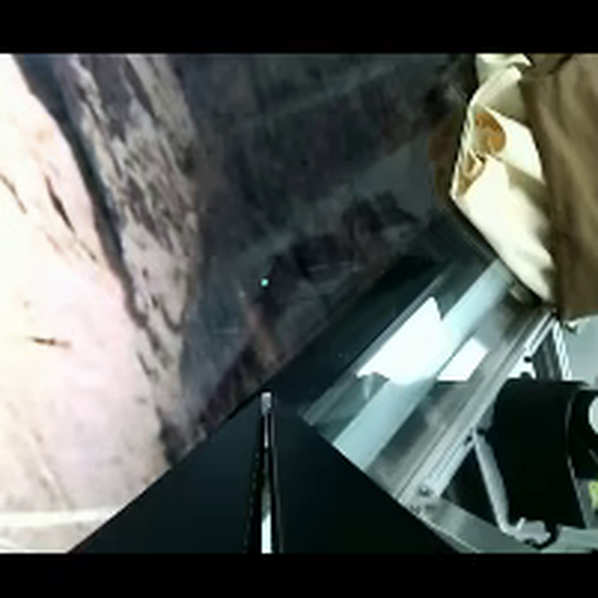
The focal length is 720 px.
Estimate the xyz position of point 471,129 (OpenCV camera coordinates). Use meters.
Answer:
(0.165, -0.163, 0.699)

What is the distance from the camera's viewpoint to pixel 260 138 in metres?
0.50

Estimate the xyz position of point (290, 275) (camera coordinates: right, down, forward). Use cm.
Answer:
(-0.7, -1.7, 52.4)

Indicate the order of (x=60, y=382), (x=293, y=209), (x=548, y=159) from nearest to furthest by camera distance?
(x=60, y=382), (x=293, y=209), (x=548, y=159)

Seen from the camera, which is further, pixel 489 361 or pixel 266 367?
pixel 489 361

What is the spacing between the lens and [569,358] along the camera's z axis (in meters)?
0.91

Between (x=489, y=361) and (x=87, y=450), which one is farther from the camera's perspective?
(x=489, y=361)

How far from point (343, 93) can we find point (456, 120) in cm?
17.8

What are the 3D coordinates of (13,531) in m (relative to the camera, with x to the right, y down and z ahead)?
(-0.144, 0.118, 0.353)

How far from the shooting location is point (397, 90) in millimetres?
633

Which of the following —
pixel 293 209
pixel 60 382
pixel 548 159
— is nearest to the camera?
pixel 60 382

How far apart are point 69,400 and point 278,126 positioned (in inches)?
9.78

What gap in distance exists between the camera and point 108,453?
0.40 m

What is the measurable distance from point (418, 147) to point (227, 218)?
0.26 meters

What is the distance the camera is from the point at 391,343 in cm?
62.0

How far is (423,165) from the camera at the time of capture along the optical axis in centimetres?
66.6

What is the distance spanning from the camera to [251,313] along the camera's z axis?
491 mm

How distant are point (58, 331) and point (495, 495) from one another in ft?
1.59

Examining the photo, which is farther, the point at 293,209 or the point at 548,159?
the point at 548,159

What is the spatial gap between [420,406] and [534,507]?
16.5 cm

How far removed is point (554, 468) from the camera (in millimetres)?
664

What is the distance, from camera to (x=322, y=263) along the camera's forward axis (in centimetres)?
55.4

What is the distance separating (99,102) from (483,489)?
502 millimetres
